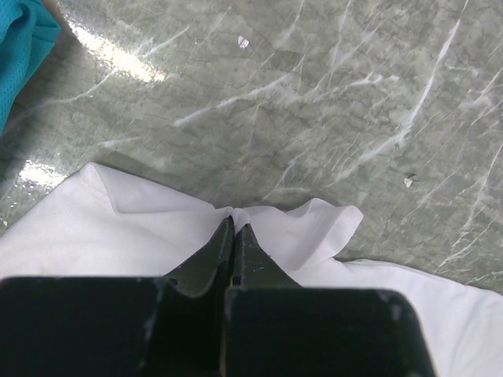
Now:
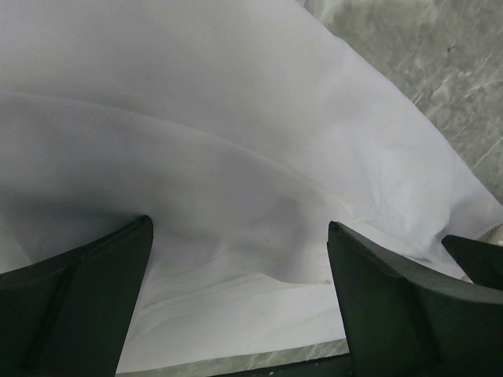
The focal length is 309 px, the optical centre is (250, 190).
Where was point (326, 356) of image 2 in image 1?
out of view
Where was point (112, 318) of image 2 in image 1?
on the gripper
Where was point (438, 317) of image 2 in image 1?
on the gripper
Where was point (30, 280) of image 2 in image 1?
on the gripper
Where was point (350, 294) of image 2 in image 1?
on the gripper
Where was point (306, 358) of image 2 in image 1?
out of view
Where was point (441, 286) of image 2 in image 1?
on the gripper
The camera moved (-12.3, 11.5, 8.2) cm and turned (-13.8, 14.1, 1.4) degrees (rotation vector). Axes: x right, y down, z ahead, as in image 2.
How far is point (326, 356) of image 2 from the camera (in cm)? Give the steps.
Match in image 1: out of view, so can't triangulate
Estimated depth ≈ 36.5 cm
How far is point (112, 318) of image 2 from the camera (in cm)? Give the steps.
Match in image 1: it moves with the camera, so can't triangulate
Estimated depth ≈ 10.9 cm
